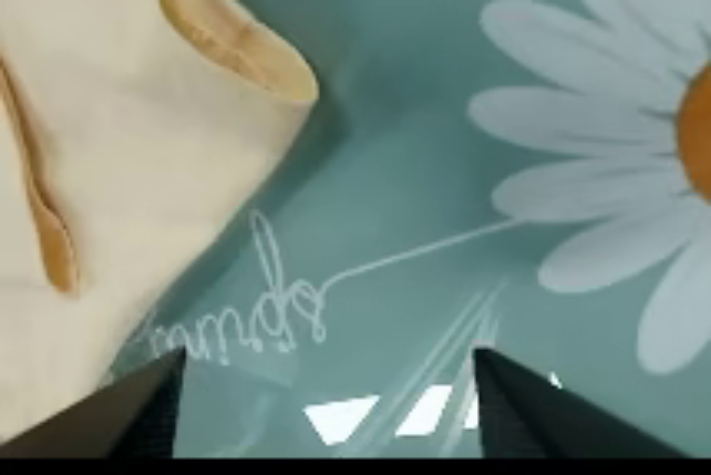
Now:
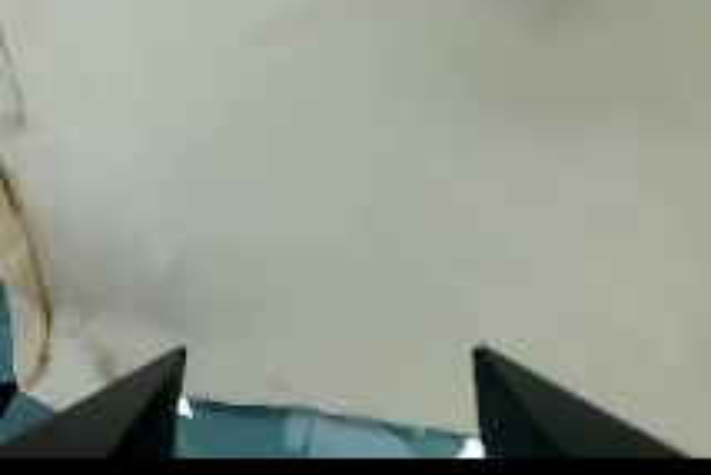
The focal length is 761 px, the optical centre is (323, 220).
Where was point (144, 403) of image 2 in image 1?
on the gripper
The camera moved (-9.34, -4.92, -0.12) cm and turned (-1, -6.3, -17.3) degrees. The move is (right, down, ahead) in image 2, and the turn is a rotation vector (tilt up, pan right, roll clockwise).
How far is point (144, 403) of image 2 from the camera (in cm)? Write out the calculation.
Same point in image 1: it moves with the camera, so can't triangulate
Depth ~ 16.1 cm
